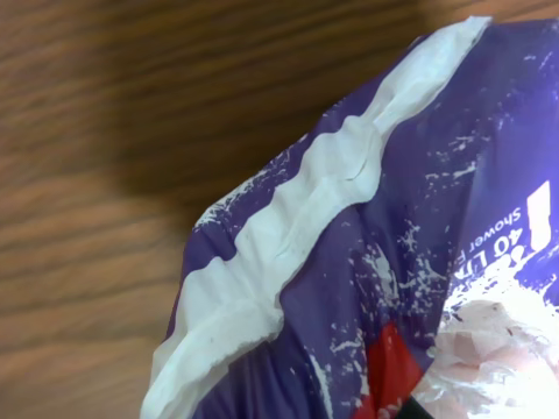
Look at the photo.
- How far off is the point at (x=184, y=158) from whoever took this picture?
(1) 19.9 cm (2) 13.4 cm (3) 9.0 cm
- 2
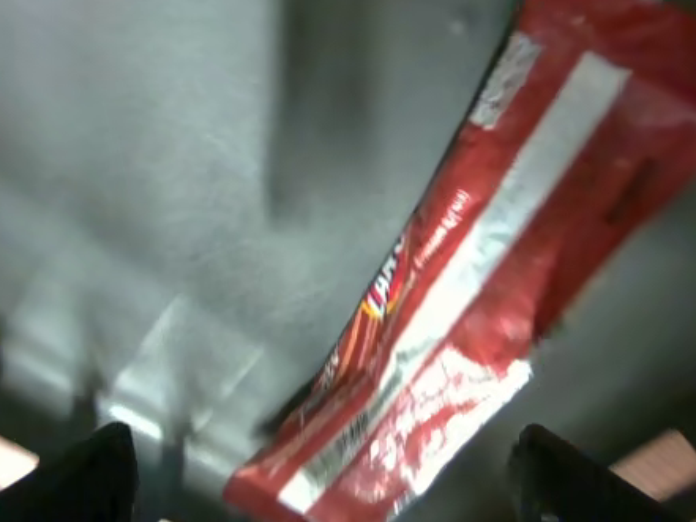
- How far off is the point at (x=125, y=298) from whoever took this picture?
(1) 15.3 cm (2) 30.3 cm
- 1
